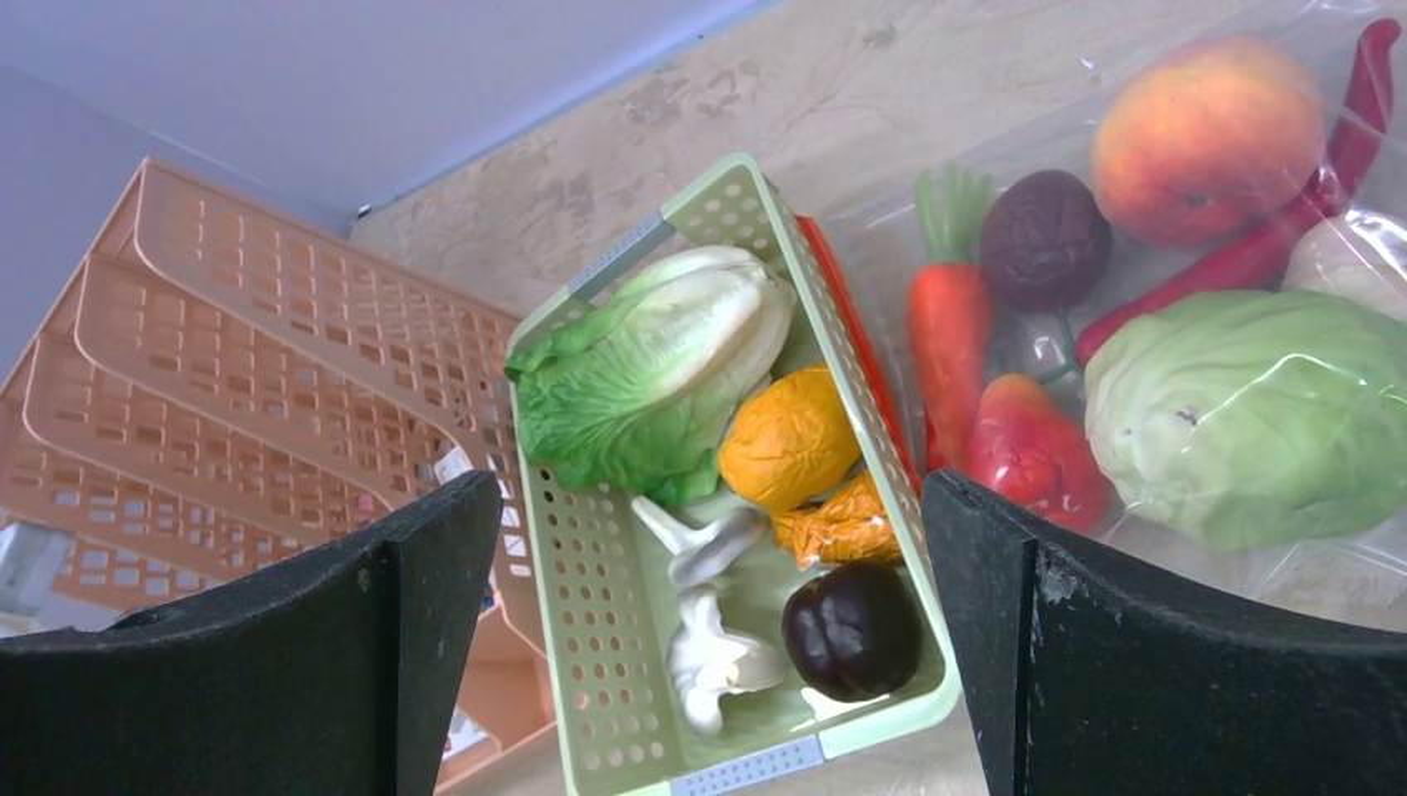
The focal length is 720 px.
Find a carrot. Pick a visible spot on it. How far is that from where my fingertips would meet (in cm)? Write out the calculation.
Where the fingertips would meet: pixel (709, 484), depth: about 15.0 cm
Carrot: pixel (949, 302), depth: about 34.0 cm
Forward = object depth - fingertip depth = 34.0 - 15.0 = 19.0 cm
Right of the fingertips: about 11.2 cm
Down from the fingertips: about -6.6 cm
Distance = sqrt(forward^2 + right^2 + down^2) = sqrt(19.0^2 + 11.2^2 + (-6.6)^2) = 23.0 cm
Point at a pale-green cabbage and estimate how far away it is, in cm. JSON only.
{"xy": [1248, 382], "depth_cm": 21.4}
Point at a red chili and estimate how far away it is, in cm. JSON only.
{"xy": [1248, 264], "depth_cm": 27.8}
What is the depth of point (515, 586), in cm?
40.6
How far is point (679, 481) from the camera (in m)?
0.445
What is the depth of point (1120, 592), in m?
0.082
